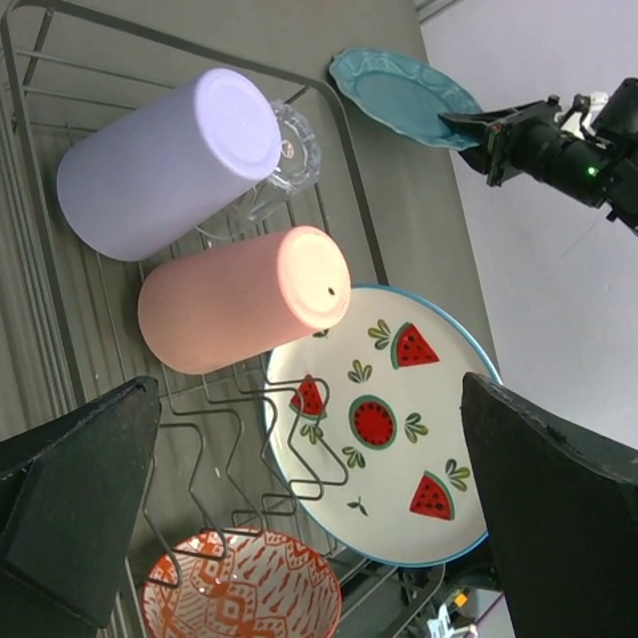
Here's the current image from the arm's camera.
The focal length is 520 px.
If the gripper visits the pink cup and then comes home, is the homeward part of the trip rightward as seen from the wrist camera? -> Yes
Which side should I shove the pink cup from, left or right, so it slides out of the frame across the closer side edge? -> Right
